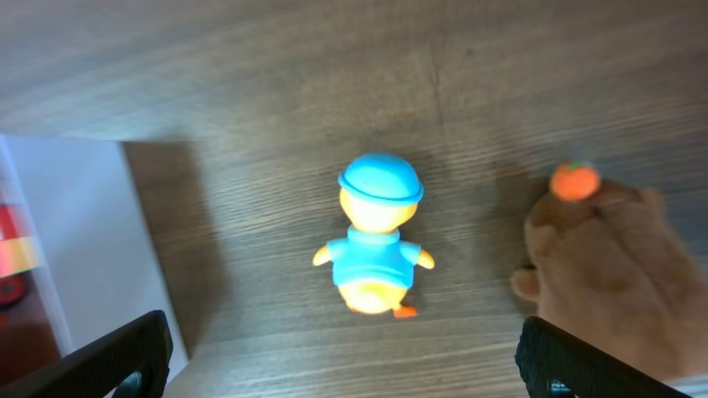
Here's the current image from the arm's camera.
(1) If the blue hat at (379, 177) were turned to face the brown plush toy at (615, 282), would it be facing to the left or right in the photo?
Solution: right
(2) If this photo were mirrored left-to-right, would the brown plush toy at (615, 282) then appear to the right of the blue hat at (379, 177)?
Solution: no
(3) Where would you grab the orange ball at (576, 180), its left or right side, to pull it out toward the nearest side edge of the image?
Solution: right
